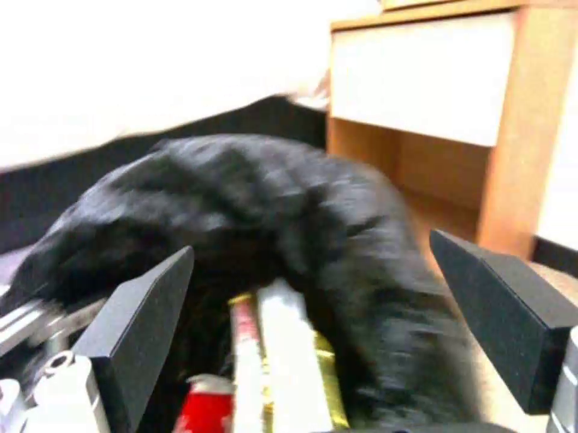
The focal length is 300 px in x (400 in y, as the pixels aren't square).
Query: Pixel <368, 154> is how far from pixel <549, 55> in cm? Use a full sentence.
Result: The estimated distance from pixel <368, 154> to pixel <549, 55> is 41.6 cm.
Query: does pixel <96, 293> sit closer to the lens than pixel <152, 98> does
True or false?
Result: True
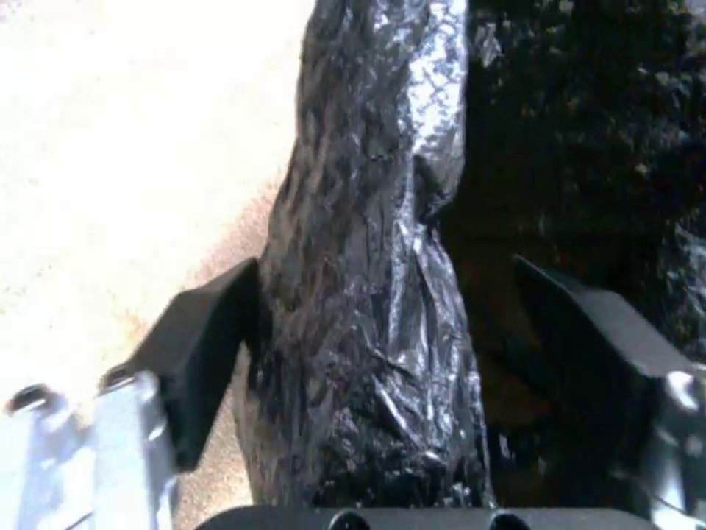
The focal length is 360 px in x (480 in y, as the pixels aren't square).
Query: Pixel <266, 180> is how far from pixel <226, 121> in cm? Use a full sentence.
Result: The estimated distance from pixel <266, 180> to pixel <226, 121> is 5.3 cm.
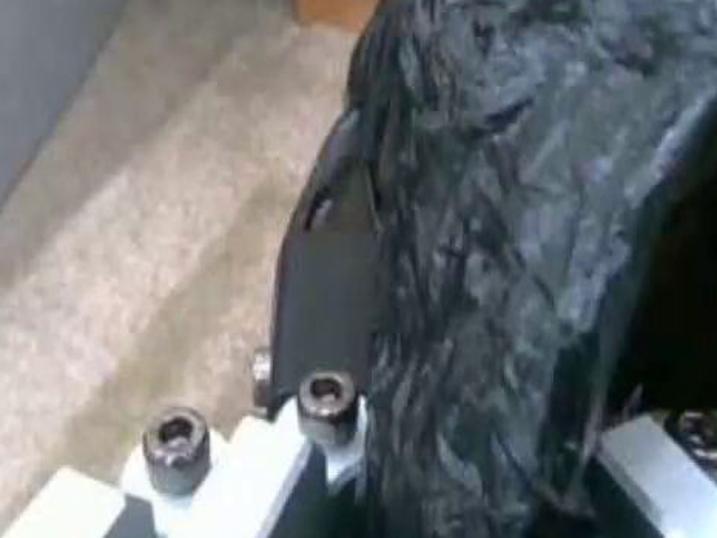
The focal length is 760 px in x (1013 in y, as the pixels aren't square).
Query: Pixel <139, 319> is how far from pixel <128, 304> in cm? Use a full sentence.
Result: The estimated distance from pixel <139, 319> to pixel <128, 304> is 1.5 cm.
